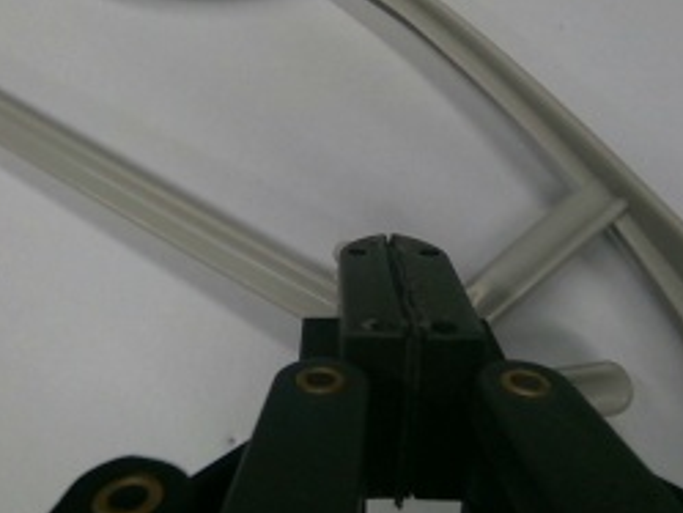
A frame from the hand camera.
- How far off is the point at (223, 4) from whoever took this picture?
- approximately 6.6 in
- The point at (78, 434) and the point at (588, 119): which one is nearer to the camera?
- the point at (78, 434)
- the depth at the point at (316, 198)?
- approximately 5.9 in
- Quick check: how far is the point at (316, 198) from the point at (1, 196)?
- approximately 3.2 in
